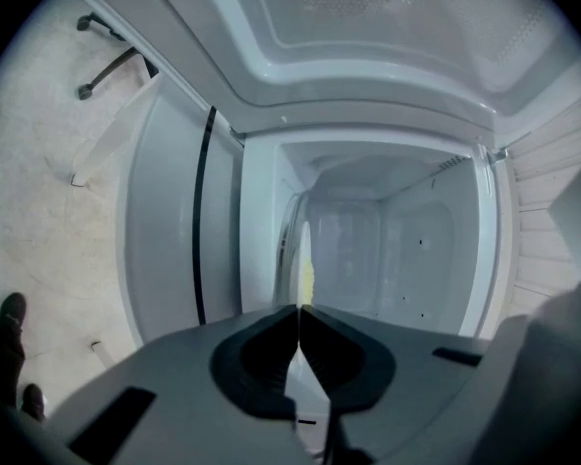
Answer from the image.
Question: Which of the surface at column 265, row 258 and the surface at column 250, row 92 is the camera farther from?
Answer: The surface at column 265, row 258.

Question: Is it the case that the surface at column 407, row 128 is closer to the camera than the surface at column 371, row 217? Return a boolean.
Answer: True

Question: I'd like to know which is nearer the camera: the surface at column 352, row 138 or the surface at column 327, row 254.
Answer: The surface at column 352, row 138.

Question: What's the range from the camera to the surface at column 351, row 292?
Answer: Approximately 32 cm.

